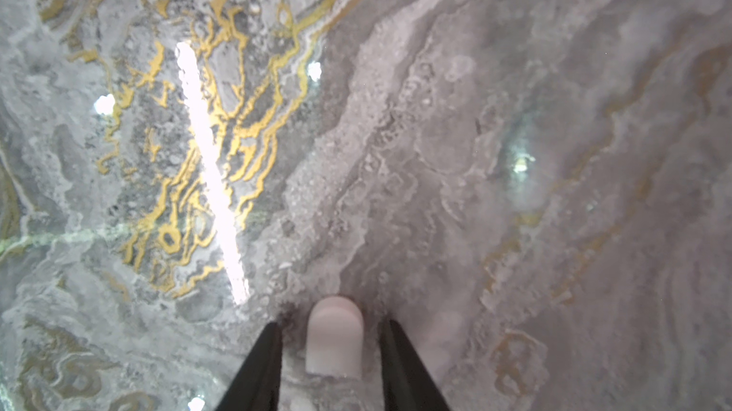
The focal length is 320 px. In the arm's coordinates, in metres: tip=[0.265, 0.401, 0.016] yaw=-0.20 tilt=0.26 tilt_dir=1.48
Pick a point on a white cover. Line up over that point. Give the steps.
White cover: at (334, 339)
Where the gripper would land: (329, 342)
Error right in the picture ≈ 0.001 m
Error up in the picture ≈ 0.003 m
Picture right, in the arm's axes = (cos(yaw), sin(yaw)) = (cos(-0.20), sin(-0.20)) = (0.980, -0.199)
Picture up, in the arm's axes = (-sin(yaw), cos(yaw)) = (0.199, 0.980)
Move = error right × picture right + error up × picture up = 0.001 × (0.980, -0.199) + 0.003 × (0.199, 0.980) = (0.002, 0.003) m
Target = tip + move = (0.265, 0.401) + (0.002, 0.003) = (0.267, 0.404) m
Distance to move = √(0.002² + 0.003²) = 0.004 m
Lined up before moving (within 0.02 m)? 0.004 < 0.02, so yes
